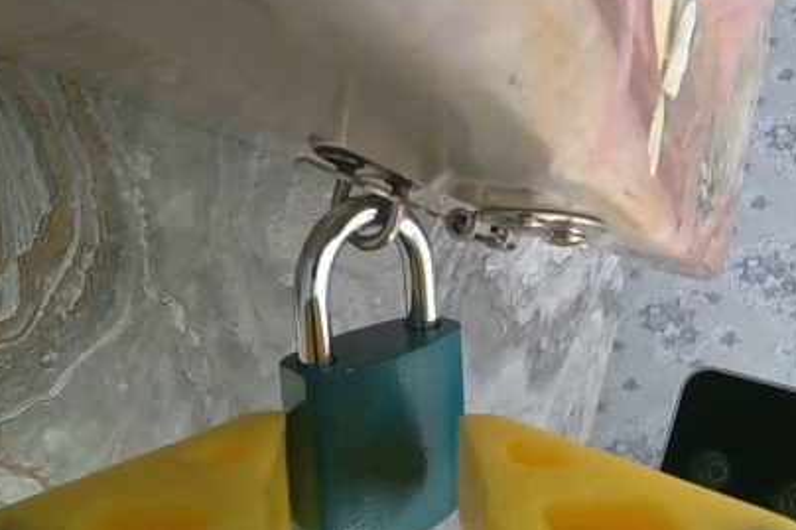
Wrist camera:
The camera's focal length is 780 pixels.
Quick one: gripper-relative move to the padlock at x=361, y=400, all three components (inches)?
Left by 0.1 in, up by 0.3 in and back by 0.0 in
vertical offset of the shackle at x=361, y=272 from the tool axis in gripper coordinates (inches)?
Down by 1.9 in
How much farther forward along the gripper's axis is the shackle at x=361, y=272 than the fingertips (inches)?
4.4 in
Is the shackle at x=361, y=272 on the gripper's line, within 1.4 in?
No
